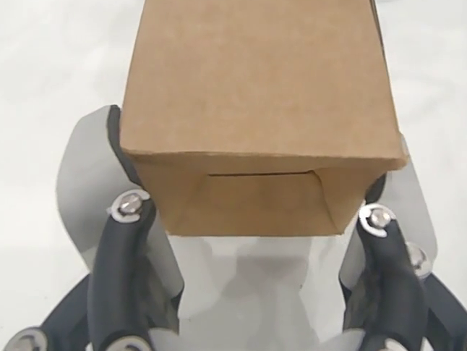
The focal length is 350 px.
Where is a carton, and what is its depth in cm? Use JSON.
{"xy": [260, 71], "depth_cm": 10.1}
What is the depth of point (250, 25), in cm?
11.2
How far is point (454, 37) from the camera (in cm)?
23.8
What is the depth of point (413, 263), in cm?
8.1
